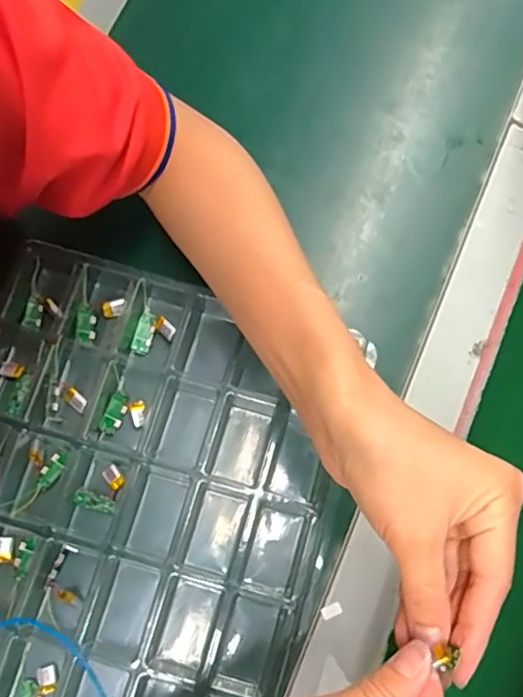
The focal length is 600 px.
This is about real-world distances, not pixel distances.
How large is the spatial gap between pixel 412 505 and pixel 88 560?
0.217 m

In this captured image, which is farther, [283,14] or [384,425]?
[283,14]

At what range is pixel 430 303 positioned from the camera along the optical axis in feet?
1.403

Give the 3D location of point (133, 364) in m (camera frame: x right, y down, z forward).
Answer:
(-0.084, 0.013, 0.395)

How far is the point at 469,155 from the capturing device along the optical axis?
0.464m

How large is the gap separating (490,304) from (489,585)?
234 millimetres

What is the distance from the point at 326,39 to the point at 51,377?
0.332m

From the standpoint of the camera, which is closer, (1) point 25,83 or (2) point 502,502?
(2) point 502,502

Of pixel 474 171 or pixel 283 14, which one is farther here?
pixel 283 14

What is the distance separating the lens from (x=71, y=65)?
30.4 cm

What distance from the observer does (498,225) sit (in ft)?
1.453

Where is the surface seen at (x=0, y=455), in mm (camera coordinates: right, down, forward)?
(-165, 69, 375)

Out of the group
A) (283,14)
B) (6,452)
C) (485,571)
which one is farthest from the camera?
(283,14)

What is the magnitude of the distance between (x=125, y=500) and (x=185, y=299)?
14.0cm

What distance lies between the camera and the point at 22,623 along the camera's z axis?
12.91 inches

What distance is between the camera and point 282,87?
1.574ft

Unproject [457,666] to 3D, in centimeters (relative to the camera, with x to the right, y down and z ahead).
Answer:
(8.2, 13.2, 23.1)

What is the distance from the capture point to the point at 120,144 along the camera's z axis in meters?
0.329

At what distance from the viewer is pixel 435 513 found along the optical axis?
0.239 meters

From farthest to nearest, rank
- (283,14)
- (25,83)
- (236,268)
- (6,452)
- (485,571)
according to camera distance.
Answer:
(283,14)
(6,452)
(236,268)
(25,83)
(485,571)

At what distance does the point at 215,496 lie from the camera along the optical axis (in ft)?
1.223

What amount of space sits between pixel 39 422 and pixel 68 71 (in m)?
0.195

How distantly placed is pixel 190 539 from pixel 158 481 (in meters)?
0.042
